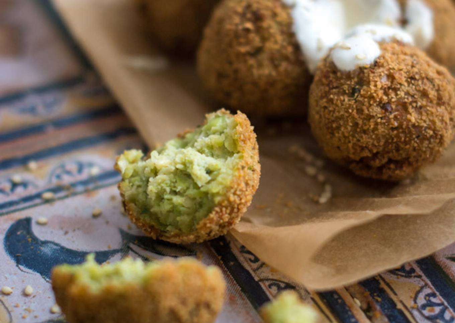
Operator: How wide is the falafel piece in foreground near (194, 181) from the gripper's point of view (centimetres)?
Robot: Side to side, the width of the falafel piece in foreground near (194, 181) is about 3.8 centimeters.
